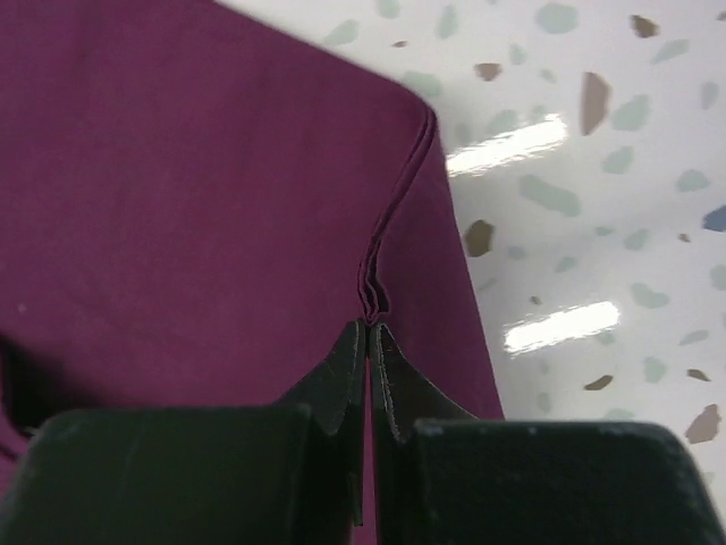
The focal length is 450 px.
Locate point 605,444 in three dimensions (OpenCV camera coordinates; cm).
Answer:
(1.7, 1.2, 3.2)

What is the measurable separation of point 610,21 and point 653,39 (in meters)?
0.020

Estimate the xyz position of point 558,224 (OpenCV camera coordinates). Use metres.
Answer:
(0.091, -0.027, 0.216)

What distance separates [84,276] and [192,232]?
8.1cm

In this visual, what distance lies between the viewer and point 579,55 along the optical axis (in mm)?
201

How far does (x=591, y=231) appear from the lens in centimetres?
21.4

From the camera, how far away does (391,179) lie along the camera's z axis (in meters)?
0.225

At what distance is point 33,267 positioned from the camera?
276 mm

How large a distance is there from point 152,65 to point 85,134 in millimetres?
58

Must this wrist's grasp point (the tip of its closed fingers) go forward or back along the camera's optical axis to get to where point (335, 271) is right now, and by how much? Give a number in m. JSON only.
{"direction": "forward", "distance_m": 0.089}

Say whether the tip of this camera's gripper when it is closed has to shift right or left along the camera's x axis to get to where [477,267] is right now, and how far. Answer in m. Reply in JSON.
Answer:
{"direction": "right", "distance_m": 0.055}

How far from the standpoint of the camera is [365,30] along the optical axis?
0.708 ft

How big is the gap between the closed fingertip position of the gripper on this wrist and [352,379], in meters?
0.056

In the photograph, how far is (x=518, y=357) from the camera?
23.1cm

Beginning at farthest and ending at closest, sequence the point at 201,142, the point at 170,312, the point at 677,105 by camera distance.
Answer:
the point at 170,312 > the point at 201,142 > the point at 677,105

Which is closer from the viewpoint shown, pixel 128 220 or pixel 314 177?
pixel 314 177

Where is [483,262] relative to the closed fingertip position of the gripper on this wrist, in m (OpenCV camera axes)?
(0.058, -0.026, 0.076)

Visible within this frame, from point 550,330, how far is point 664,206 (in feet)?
0.256

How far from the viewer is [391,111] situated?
0.219 m

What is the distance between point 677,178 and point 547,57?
0.082 m

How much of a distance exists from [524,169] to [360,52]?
0.324ft

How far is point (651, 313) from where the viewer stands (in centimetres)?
21.5

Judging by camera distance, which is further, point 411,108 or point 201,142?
point 201,142

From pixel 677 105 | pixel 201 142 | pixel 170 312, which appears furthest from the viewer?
pixel 170 312

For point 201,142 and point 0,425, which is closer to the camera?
point 201,142

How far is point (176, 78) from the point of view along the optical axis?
9.27 inches

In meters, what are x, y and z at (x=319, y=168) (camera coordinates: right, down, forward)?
(-0.027, -0.057, 0.231)
